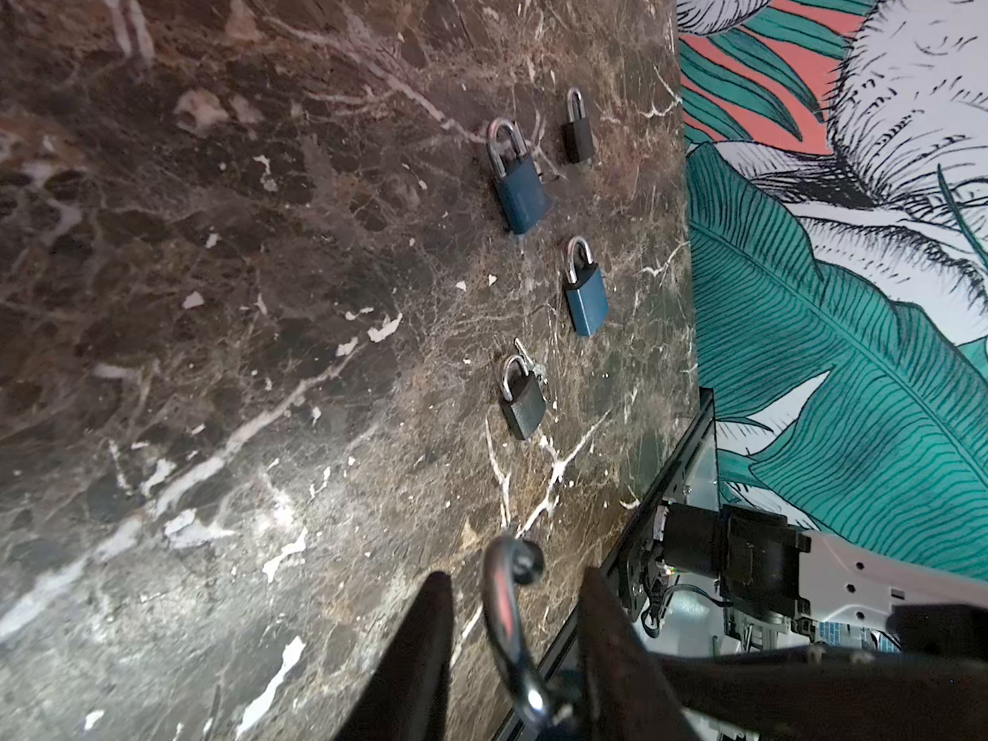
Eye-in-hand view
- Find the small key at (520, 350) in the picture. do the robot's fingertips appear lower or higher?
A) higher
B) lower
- B
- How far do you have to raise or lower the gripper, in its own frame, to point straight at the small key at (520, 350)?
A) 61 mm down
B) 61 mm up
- A
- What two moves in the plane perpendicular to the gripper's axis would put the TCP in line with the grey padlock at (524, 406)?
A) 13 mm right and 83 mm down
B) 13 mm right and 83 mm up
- A
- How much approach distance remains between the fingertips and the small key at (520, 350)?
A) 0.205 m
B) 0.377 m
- A
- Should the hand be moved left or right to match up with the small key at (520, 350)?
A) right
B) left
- A
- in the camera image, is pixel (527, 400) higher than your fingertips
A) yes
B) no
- A
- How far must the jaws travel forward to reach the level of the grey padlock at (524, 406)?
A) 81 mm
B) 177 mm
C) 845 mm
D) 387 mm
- B
